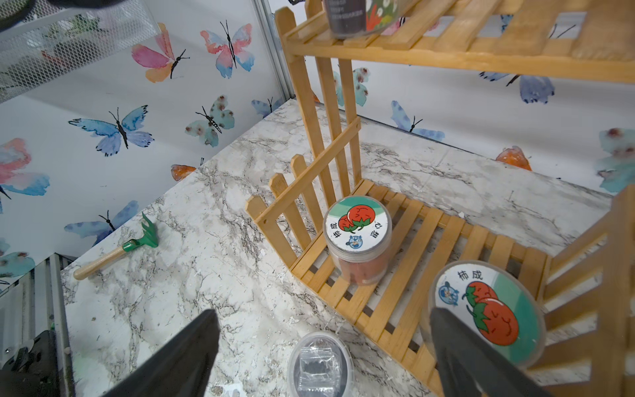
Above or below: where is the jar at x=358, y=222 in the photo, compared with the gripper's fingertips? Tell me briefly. The jar at x=358, y=222 appears above the gripper's fingertips in the photo.
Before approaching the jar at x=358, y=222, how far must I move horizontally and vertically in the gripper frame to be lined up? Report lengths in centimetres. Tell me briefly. Move the gripper 4.6 centimeters right and 5.8 centimeters down.
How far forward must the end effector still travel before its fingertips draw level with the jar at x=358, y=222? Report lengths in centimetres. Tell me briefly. 16.6 centimeters or so.
